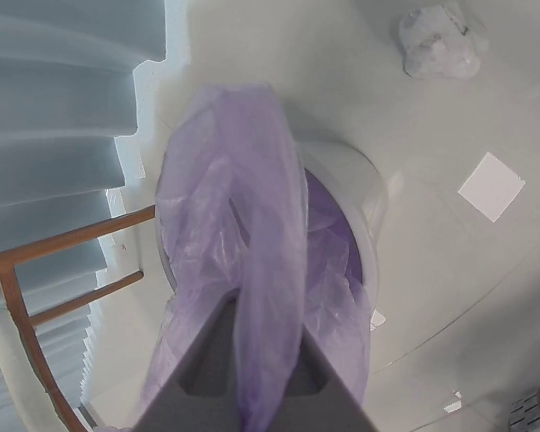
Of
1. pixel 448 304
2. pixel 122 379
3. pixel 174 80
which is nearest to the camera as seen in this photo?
pixel 448 304

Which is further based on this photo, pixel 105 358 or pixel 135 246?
pixel 105 358

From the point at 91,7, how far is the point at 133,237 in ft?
2.063

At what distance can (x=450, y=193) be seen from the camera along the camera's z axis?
0.340 metres

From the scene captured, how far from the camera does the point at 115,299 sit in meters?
0.990

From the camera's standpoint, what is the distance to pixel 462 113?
30.0cm

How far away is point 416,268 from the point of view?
0.395m

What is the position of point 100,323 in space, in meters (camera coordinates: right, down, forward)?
(-0.817, 0.563, 1.191)

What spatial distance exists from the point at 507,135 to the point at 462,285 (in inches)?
8.72

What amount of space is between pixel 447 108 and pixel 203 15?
490 mm

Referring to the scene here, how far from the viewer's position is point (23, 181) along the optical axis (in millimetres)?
464

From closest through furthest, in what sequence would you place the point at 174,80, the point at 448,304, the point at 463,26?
the point at 463,26 → the point at 448,304 → the point at 174,80

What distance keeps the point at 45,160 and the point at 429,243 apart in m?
0.780

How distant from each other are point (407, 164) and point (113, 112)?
0.597m

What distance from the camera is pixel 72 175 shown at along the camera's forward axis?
22.17 inches

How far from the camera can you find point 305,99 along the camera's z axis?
1.330 feet

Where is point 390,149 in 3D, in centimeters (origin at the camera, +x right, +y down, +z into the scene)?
(17.4, -9.0, 36.5)

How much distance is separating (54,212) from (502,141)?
0.961 metres

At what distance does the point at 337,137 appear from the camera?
400mm

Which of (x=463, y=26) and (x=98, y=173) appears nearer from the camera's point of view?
(x=463, y=26)

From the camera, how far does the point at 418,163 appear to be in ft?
1.152

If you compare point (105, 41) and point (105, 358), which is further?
point (105, 358)

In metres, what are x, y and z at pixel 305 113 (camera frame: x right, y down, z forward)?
(0.058, -0.162, 0.413)
